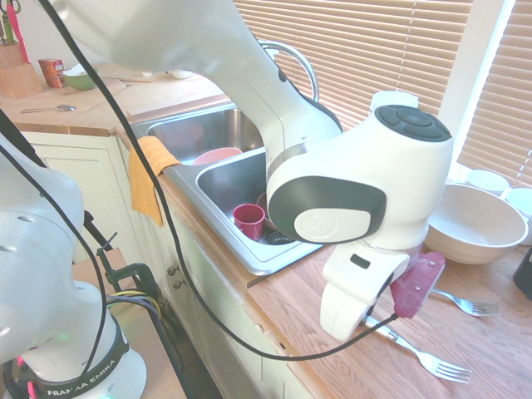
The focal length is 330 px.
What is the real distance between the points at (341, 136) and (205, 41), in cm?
14.4
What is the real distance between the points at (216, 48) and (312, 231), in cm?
18.0
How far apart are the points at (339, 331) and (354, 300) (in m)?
0.050
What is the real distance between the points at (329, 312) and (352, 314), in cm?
3.1
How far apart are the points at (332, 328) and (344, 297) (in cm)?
5.1
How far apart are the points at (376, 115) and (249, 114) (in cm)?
13.9
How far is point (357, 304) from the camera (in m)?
0.354
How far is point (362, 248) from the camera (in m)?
0.363
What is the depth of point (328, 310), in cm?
37.7
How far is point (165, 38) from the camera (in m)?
0.208
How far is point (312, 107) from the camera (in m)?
0.378
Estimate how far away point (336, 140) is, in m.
0.306
